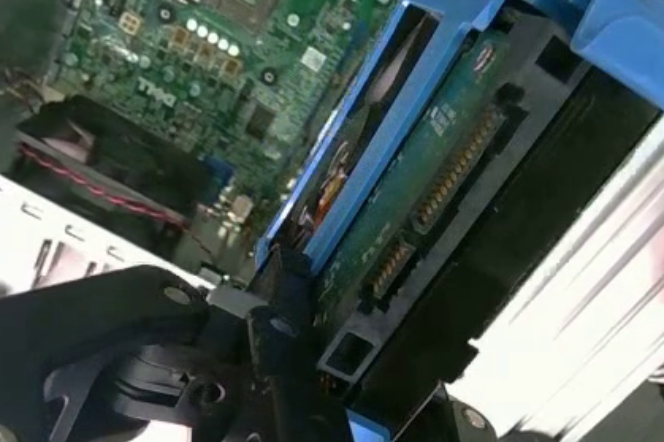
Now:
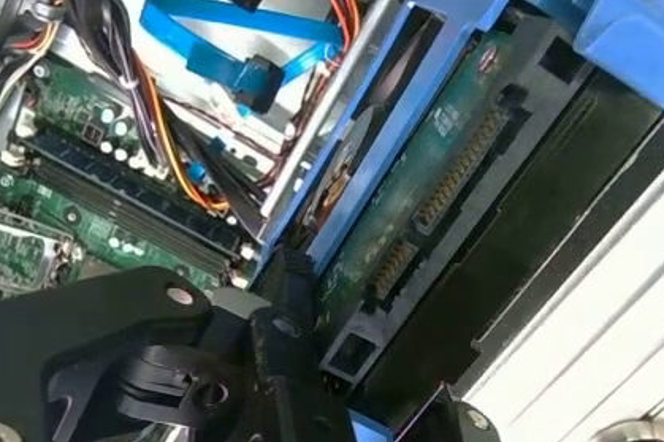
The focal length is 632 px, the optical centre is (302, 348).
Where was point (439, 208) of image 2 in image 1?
moved
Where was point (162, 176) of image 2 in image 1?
out of view
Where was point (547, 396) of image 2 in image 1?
out of view
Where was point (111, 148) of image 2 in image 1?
out of view
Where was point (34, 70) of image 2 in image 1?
out of view
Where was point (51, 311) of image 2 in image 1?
on the gripper
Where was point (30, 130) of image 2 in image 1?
out of view
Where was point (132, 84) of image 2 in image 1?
out of view
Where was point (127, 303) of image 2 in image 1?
on the gripper
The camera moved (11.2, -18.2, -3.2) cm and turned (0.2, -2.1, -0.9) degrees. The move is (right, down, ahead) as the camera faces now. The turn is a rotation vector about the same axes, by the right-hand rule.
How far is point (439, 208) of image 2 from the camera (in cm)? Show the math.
In image 1: it moved, so can't triangulate
Depth ~ 11.0 cm
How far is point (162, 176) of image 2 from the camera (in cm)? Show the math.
In image 1: out of view, so can't triangulate
Depth ~ 35.1 cm
